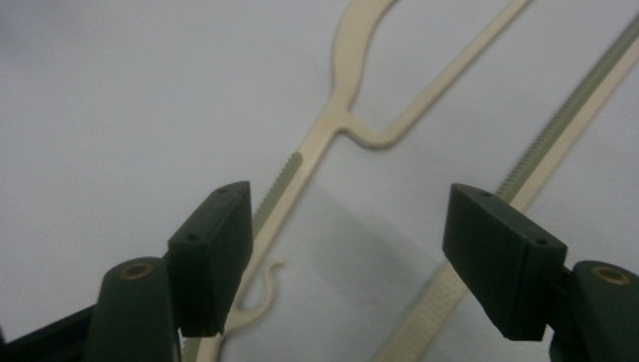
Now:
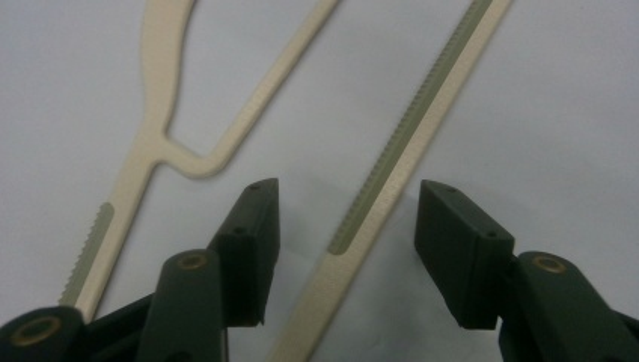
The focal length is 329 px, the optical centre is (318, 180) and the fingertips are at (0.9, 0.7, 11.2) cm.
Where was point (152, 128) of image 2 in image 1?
[338, 104]
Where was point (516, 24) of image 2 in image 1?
out of view
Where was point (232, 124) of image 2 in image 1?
[404, 112]
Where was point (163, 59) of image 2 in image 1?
[352, 55]
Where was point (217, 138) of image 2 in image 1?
[390, 120]
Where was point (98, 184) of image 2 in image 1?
[292, 136]
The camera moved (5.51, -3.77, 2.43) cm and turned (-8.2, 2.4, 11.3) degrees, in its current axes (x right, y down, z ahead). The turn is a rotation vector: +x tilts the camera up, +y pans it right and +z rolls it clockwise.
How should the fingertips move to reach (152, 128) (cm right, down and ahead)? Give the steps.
Match in image 1: (338, 104)
Lens distortion: small
Corrected for the turn = (338, 104) rotated by (8.2, -2.4, -11.3) degrees = (304, 51)
Disparity in x = 304 - 152 = 152 px
Pixels from centre = 304 - 318 = -14 px
Depth = (focal length * move right - pixels from centre * move ahead) / disparity = (329 * 5.51 - (-14) * 2.43) / 152 = (1812.79 - (-34.02)) / 152 = 1846.81 / 152 = 12.2 cm
Right of the camera = (x - centre x) * depth / focal length = (152 - 318) * 12.2 / 329 = -6.2 cm
Down from the camera = (y - centre y) * depth / focal length = (128 - 180) * 12.2 / 329 = -1.9 cm
From the fingertips = (right, down, depth) - fingertips = (-6.2, -1.9, 12.2) - (0.9, 0.7, 11.2) = (-7.1, -2.6, 1.0) cm
Between the fingers? no
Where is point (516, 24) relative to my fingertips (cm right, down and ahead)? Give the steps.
Match in image 1: out of view, so can't triangulate
Depth ~ 12.3 cm
Right of the camera = (x - centre x) * depth / focal length = (516 - 318) * 12.3 / 329 = 7.4 cm
Down from the camera = (y - centre y) * depth / focal length = (24 - 180) * 12.3 / 329 = -5.8 cm
From the fingertips = (right, down, depth) - fingertips = (7.4, -5.8, 12.3) - (0.9, 0.7, 11.2) = (6.5, -6.5, 1.1) cm
Between the fingers? no
